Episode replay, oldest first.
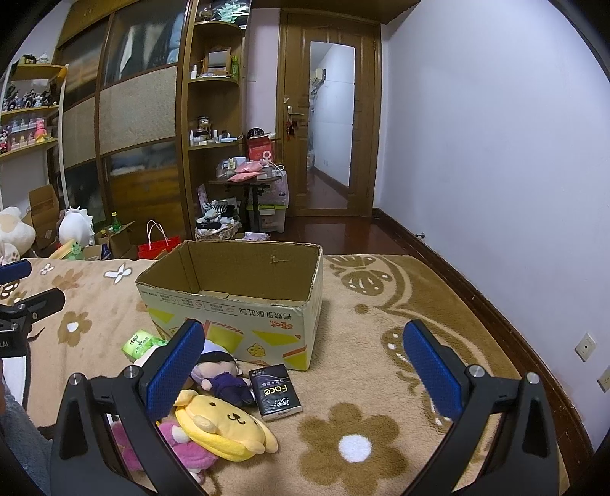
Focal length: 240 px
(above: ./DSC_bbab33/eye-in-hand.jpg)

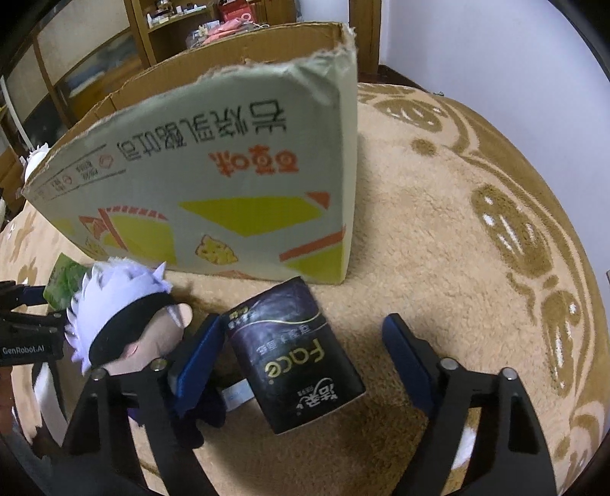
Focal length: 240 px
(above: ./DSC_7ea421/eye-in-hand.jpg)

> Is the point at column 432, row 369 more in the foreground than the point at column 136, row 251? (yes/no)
yes
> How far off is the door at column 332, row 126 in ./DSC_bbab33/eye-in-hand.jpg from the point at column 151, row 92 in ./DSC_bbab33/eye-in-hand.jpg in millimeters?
1476
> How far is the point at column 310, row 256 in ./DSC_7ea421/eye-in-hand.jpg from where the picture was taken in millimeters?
100
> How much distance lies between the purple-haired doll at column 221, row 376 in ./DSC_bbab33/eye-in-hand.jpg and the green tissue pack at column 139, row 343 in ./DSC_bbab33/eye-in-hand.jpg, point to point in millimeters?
146
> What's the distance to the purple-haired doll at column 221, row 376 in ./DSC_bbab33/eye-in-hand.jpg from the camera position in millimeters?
224
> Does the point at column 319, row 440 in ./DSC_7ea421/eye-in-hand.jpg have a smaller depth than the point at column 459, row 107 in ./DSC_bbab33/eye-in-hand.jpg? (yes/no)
yes
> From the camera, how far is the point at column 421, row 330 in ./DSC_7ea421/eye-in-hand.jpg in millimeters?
111
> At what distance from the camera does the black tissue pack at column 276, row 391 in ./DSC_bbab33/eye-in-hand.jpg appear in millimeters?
226
